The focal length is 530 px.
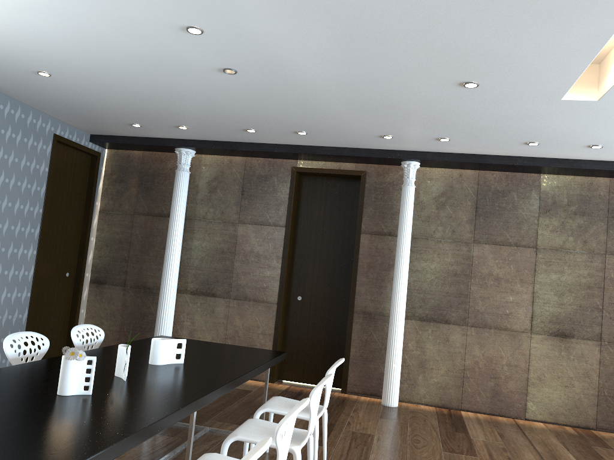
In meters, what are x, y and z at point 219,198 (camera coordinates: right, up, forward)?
(-1.17, 0.42, 7.15)

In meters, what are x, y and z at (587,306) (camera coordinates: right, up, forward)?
(3.24, -0.89, 6.14)

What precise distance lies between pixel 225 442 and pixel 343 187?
14.7 feet

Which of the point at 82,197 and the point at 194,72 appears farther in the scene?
the point at 82,197

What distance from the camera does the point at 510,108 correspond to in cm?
450

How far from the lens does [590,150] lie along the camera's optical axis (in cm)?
552

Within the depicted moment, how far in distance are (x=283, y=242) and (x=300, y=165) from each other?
1045mm

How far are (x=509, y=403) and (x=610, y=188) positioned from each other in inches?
110

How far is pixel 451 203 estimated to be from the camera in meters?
6.55

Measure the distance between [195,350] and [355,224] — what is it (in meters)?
3.31

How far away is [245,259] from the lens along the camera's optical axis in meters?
7.00

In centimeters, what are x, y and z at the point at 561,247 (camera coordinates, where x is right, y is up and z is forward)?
(299, -21, 626)

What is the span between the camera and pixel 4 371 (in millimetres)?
2919

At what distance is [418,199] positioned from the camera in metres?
6.63

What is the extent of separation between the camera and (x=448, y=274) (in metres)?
6.48

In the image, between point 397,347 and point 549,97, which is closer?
point 549,97

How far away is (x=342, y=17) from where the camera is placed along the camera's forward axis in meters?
3.23

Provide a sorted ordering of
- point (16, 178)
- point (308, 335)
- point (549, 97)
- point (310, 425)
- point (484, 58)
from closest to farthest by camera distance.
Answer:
point (310, 425) < point (484, 58) < point (549, 97) < point (16, 178) < point (308, 335)

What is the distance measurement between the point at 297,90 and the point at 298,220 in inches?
110

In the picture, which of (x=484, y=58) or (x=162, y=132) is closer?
(x=484, y=58)

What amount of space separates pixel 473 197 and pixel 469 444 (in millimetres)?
2903

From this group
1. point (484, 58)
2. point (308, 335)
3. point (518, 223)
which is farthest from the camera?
point (308, 335)

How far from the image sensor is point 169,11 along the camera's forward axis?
3368mm
